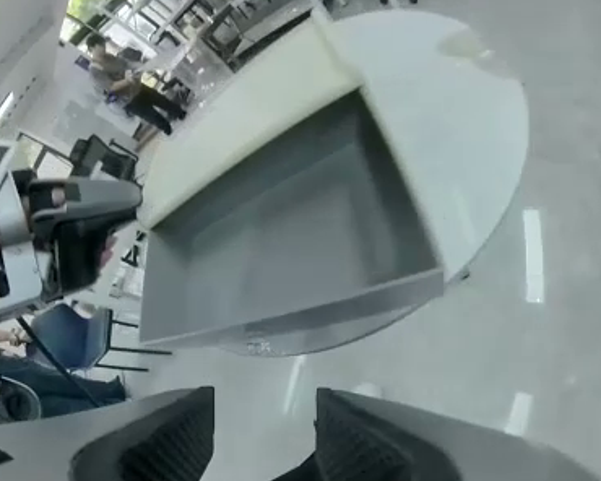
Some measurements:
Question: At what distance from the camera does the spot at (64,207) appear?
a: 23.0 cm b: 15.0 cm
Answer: b: 15.0 cm

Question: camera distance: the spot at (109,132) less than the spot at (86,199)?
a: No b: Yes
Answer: a: No

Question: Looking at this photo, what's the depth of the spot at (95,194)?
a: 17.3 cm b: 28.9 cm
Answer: a: 17.3 cm

